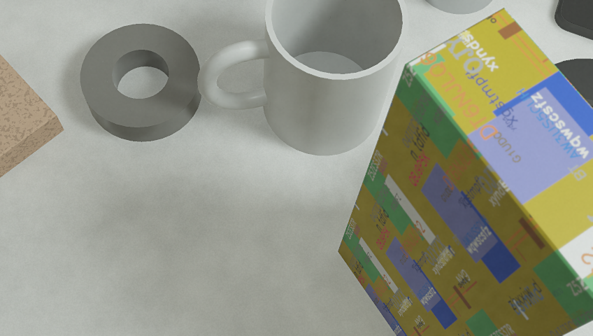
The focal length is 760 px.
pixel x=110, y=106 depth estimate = 0.424 metres
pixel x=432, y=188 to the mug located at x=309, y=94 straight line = 0.128 metres
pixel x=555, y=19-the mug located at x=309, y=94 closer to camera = the mug located at x=309, y=94
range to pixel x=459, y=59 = 0.235 metres
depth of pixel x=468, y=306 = 0.291 metres
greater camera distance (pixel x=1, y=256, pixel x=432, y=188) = pixel x=1, y=256
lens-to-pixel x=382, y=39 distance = 0.416 metres
